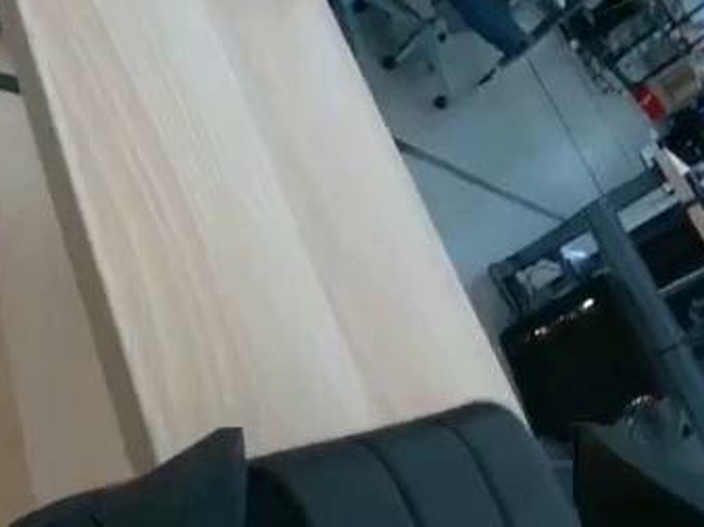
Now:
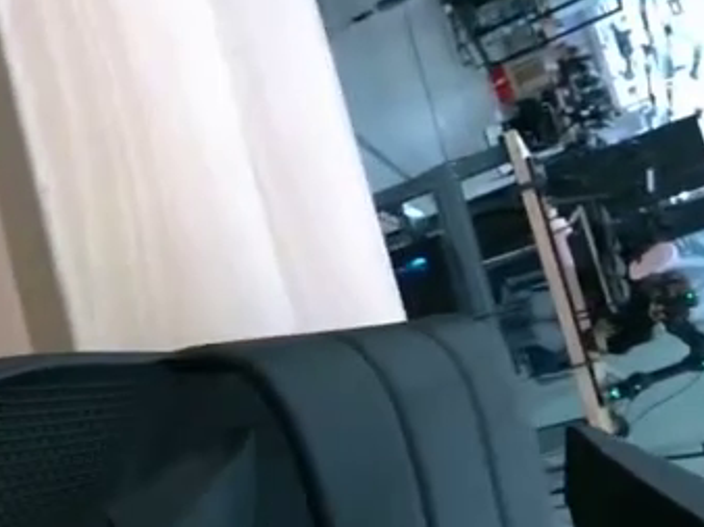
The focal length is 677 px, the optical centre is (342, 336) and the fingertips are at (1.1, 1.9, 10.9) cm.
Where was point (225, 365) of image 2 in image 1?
[260, 477]
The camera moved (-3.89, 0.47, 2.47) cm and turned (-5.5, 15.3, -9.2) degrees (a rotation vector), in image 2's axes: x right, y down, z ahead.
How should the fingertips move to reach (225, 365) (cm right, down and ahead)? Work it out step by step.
Match in image 1: (260, 477)
Lens distortion: small
Without the rotation = (260, 477) rotated by (5.5, -15.3, 9.2) degrees = (51, 387)
Shift in x = 51 - 225 = -174 px
Pixels from centre = 51 - 342 = -291 px
Depth = (focal length * move right - pixels from centre * move ahead) / shift = (677 * (-3.89) - (-291) * 2.47) / (-174) = (-2633.53 - (-718.77)) / (-174) = -1914.76 / (-174) = 11.0 cm
Right of the camera = (x - centre x) * depth / focal length = (225 - 342) * 11.0 / 677 = -1.9 cm
Down from the camera = (y - centre y) * depth / focal length = (365 - 336) * 11.0 / 677 = 0.5 cm
Offset = (right, down, depth) - fingertips = (-1.9, 0.5, 11.0) - (1.1, 1.9, 10.9) = (-3.0, -1.4, 0.1) cm
Is that point where the fingertips would close? maybe
